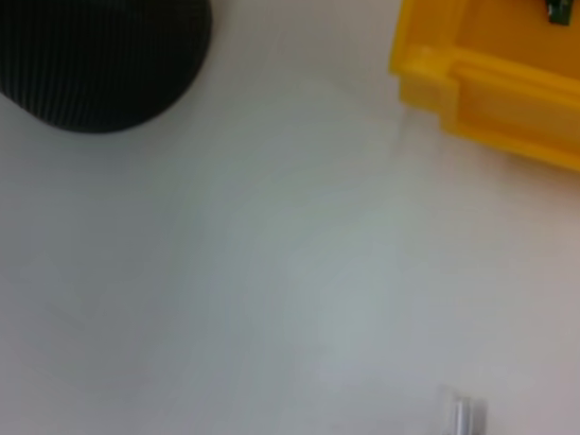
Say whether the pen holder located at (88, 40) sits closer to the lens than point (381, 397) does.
yes
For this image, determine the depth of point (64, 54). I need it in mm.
It's about 173 millimetres away.
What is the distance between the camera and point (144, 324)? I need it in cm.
I'd estimate 21.3 centimetres.
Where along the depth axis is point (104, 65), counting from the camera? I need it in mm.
Roughly 186 millimetres from the viewpoint.
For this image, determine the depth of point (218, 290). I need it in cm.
Roughly 21.2 centimetres.
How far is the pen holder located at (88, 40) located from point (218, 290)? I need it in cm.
I'd say 8.7 centimetres.
